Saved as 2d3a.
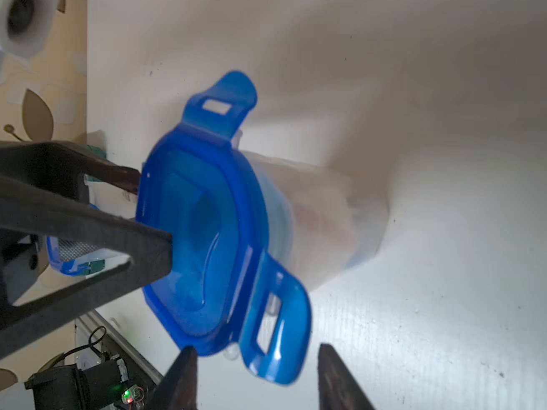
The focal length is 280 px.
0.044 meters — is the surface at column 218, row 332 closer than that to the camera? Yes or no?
No.

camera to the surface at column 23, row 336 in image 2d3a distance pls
Approximately 0.101 meters.

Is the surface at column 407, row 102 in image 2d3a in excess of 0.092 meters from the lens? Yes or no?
Yes.

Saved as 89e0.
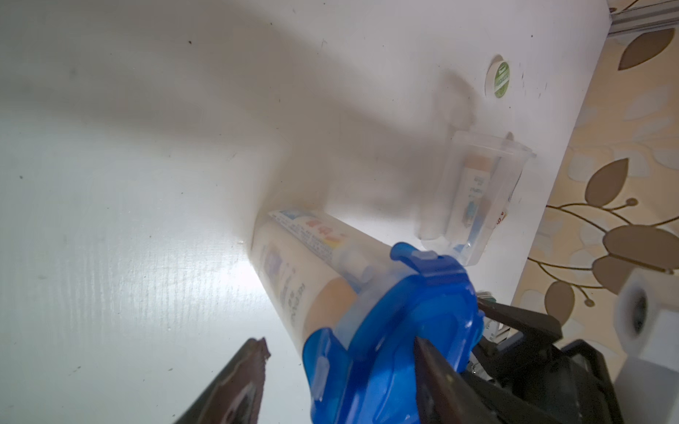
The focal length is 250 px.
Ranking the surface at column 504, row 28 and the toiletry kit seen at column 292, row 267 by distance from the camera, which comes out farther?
The surface at column 504, row 28.

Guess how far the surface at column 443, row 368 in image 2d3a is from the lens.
Approximately 0.186 meters.

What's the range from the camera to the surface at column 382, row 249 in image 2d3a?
Approximately 0.207 meters.

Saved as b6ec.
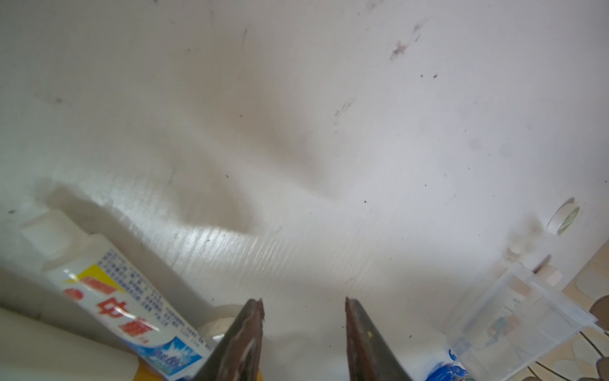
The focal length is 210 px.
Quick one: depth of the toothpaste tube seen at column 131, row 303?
Approximately 0.085 meters.

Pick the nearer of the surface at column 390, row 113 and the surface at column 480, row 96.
The surface at column 390, row 113.

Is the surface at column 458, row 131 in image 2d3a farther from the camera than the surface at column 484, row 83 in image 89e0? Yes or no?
No.

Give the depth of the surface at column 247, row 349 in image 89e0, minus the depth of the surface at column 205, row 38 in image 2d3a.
-0.237 meters.

